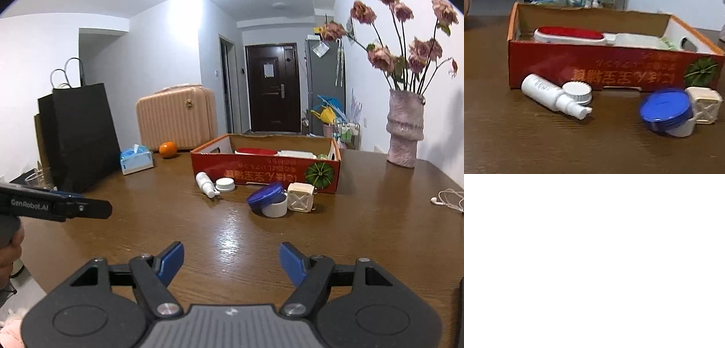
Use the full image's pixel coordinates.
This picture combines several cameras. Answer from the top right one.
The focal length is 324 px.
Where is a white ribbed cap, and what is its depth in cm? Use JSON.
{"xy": [578, 91], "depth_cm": 42.2}
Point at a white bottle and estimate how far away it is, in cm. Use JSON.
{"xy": [554, 95], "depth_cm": 39.2}
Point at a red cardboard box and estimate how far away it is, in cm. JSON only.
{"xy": [617, 73], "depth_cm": 45.1}
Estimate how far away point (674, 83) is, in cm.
47.4
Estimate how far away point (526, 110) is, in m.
0.402
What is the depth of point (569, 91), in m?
0.421
